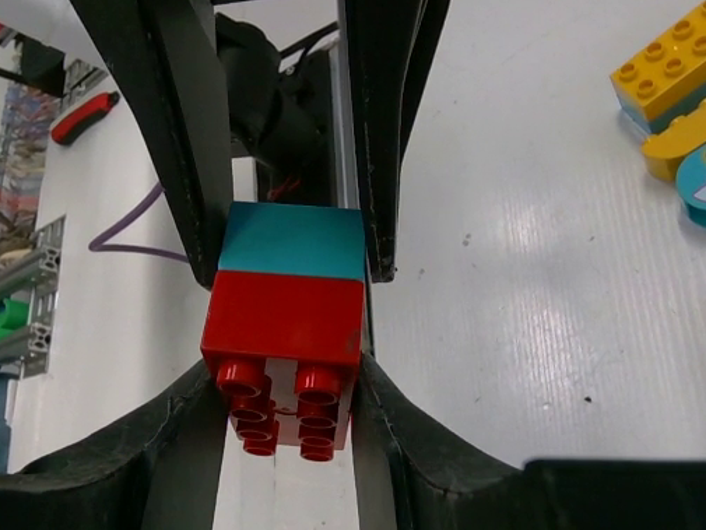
What's the distance to the light blue brick at column 295, row 241 from the camera position?
Answer: roughly 4.7 inches
I'm curious how long the light blue brick at column 295, row 241 is.
Answer: roughly 1.2 inches
